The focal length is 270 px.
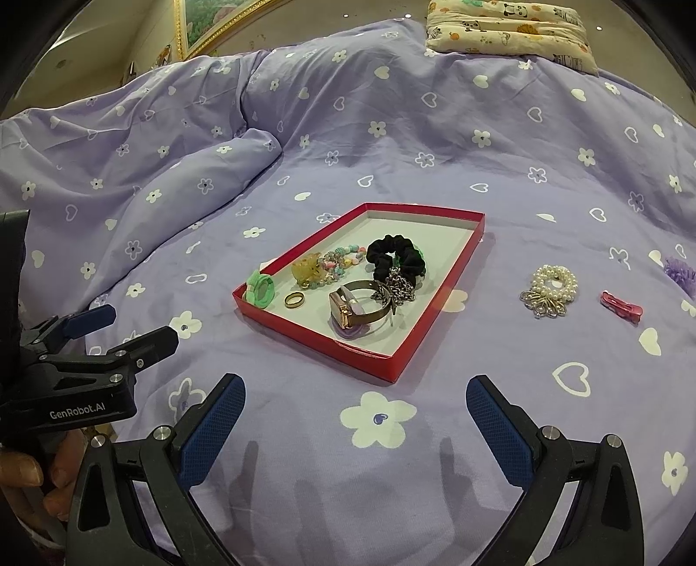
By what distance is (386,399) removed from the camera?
160mm

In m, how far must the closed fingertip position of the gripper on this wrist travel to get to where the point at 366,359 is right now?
0.056

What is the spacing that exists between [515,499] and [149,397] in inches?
11.06

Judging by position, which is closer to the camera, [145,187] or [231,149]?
[145,187]

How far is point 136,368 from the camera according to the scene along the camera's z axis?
105 mm

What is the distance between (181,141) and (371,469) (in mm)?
943

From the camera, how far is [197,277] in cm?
37.7

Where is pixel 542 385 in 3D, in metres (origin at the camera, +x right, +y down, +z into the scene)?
(0.137, 0.063, 0.153)

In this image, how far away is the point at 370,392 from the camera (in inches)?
6.51

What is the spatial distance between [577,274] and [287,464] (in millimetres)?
346

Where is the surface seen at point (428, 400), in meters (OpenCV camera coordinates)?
(0.050, 0.068, 0.167)

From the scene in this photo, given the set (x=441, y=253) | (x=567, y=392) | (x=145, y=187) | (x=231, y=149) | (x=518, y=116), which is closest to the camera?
(x=567, y=392)

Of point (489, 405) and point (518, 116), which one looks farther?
point (518, 116)

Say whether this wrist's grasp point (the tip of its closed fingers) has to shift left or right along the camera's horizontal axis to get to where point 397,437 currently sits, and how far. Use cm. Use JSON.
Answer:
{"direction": "right", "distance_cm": 2.4}

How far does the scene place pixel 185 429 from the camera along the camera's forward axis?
67 millimetres

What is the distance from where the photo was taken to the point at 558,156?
0.375 metres

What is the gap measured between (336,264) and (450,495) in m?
0.281

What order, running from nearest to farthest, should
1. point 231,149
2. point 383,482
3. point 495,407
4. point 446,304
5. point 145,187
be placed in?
point 495,407, point 383,482, point 446,304, point 145,187, point 231,149

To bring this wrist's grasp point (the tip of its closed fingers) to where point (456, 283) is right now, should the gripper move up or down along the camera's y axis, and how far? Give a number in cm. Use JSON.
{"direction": "up", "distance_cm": 5.3}

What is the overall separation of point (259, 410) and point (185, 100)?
3.244ft

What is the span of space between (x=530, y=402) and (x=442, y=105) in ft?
1.916

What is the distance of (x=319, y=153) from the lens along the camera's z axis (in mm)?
630

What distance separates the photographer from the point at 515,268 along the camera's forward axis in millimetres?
272

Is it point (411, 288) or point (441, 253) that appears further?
point (441, 253)

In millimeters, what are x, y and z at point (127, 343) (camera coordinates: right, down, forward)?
(-125, 24, 107)

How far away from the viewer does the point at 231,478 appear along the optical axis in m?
0.121

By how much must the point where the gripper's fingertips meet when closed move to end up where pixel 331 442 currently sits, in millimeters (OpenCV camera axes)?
(-14, 46, 10)
